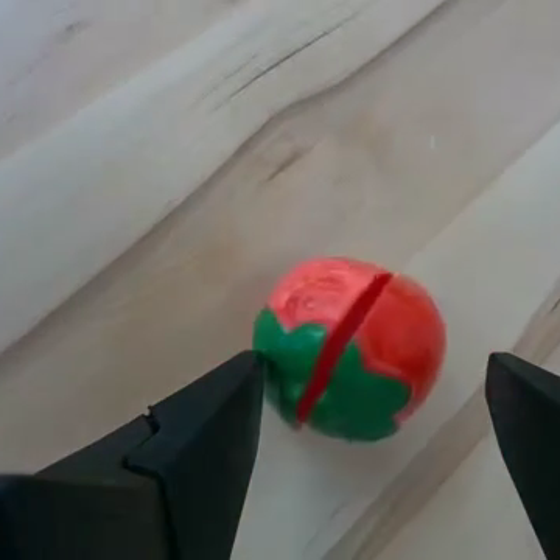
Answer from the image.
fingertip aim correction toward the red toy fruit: Left: 0.6 centimetres, then up: 0.7 centimetres
